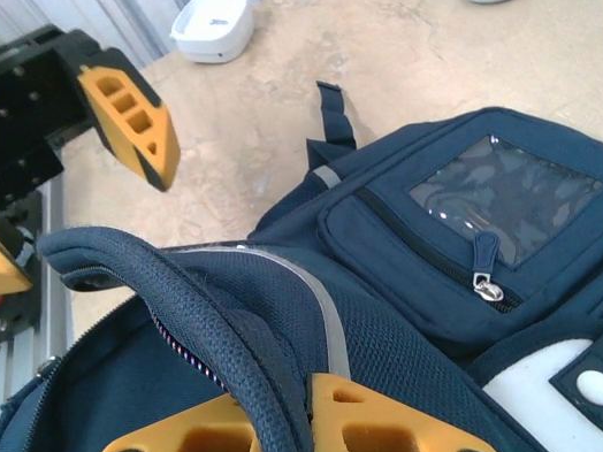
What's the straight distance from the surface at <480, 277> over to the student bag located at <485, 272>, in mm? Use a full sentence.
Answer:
As the crow flies, the surface at <480, 277> to the student bag located at <485, 272> is 4 mm.
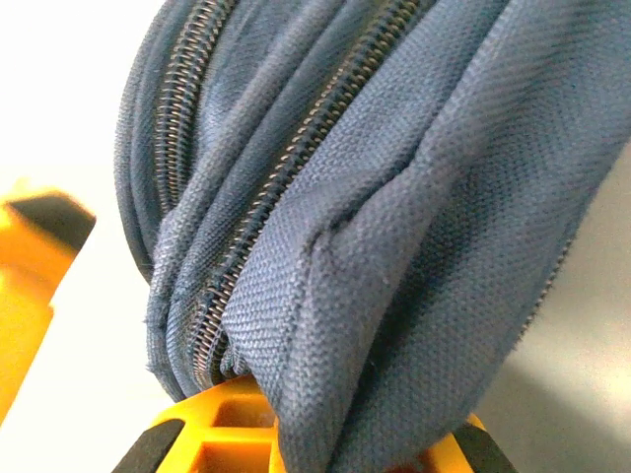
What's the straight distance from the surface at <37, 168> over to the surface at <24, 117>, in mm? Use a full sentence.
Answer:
As the crow flies, the surface at <37, 168> to the surface at <24, 117> is 69 mm.
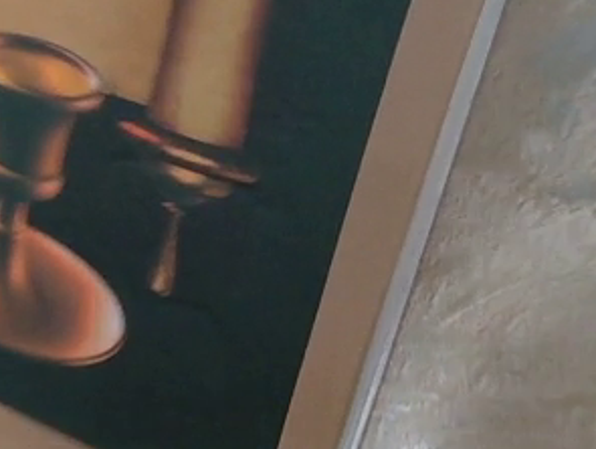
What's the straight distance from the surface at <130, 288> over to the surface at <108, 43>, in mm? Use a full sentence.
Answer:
As the crow flies, the surface at <130, 288> to the surface at <108, 43> is 31 mm.
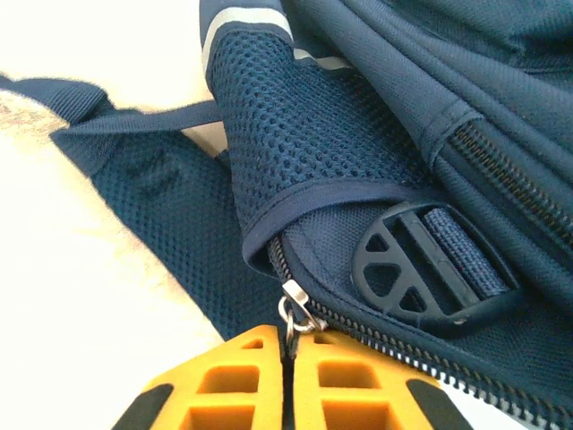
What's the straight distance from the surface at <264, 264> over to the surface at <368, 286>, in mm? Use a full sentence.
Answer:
As the crow flies, the surface at <264, 264> to the surface at <368, 286> is 32 mm.
